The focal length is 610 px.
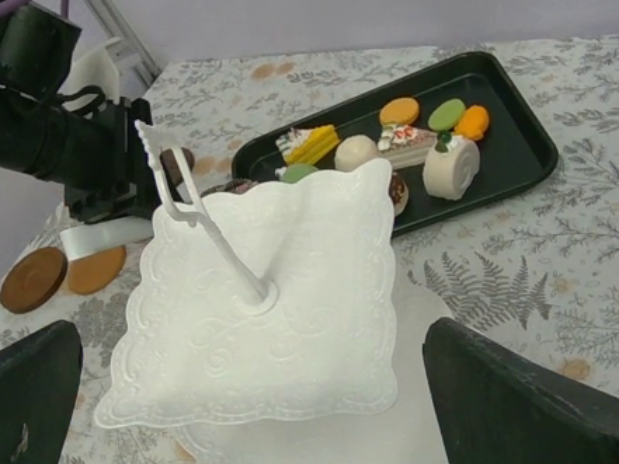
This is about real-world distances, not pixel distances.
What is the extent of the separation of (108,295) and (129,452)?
0.750ft

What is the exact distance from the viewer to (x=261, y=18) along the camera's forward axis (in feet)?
3.029

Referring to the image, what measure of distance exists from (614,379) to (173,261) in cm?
35.0

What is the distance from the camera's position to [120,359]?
304mm

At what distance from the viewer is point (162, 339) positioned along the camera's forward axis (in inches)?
12.27

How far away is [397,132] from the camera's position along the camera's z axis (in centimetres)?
69.4

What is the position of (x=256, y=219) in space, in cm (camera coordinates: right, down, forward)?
(-3.1, -0.7, 34.4)

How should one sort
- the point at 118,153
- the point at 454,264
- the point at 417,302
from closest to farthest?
the point at 417,302 < the point at 118,153 < the point at 454,264

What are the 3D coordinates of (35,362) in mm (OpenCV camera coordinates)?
(-53, 25, 112)

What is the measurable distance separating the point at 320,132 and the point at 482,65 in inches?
8.13

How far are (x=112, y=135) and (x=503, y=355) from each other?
417 mm

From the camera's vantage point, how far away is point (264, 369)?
0.282 metres

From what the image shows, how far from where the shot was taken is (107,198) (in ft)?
1.568

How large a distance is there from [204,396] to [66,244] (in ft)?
0.934

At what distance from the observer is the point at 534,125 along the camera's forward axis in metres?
0.641

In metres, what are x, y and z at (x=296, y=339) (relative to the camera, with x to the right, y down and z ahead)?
(-0.007, 0.051, 0.286)

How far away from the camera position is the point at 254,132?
0.859 metres

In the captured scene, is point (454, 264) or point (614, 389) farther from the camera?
point (454, 264)

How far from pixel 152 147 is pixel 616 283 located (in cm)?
39.7

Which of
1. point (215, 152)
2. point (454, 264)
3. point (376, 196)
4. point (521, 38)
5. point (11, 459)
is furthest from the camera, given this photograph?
point (215, 152)

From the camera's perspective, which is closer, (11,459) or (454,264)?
(11,459)

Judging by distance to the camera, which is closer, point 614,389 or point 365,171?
point 365,171

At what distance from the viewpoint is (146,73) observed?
43.46 inches
